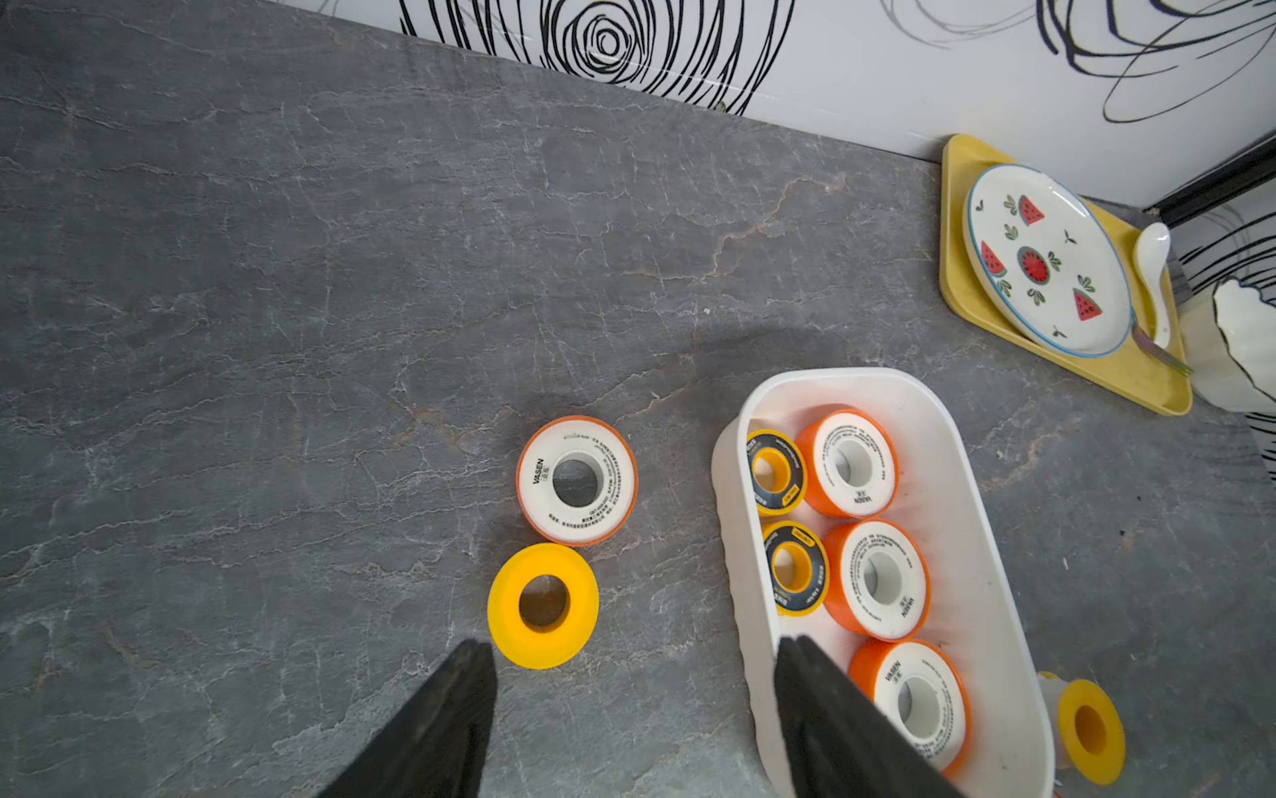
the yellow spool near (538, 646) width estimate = 5.8 centimetres
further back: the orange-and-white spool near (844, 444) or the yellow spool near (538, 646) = The orange-and-white spool
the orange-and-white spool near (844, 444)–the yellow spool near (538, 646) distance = 23.4 centimetres
